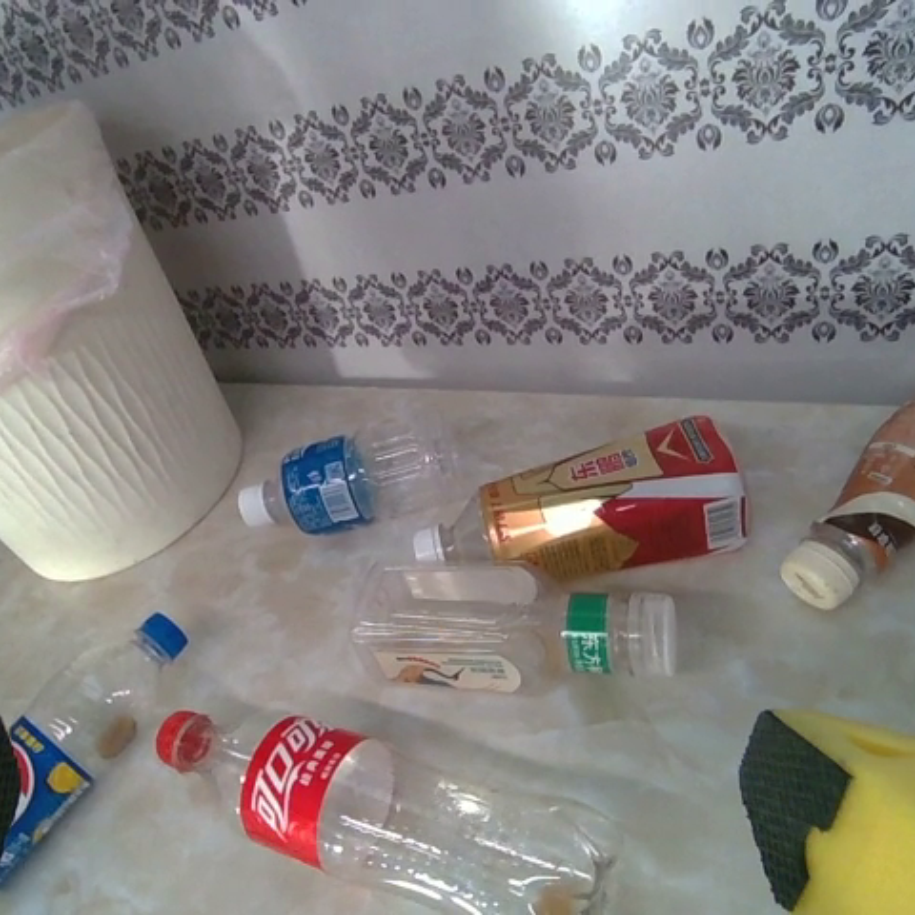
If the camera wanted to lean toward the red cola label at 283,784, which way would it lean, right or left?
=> left
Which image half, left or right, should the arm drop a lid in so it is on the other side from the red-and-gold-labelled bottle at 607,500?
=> left
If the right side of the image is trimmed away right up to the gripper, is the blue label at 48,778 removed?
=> no
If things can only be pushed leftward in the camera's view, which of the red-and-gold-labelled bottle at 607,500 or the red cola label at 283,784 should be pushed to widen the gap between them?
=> the red cola label
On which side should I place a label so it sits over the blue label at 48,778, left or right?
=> left
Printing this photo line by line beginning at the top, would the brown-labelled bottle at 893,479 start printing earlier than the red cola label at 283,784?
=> yes
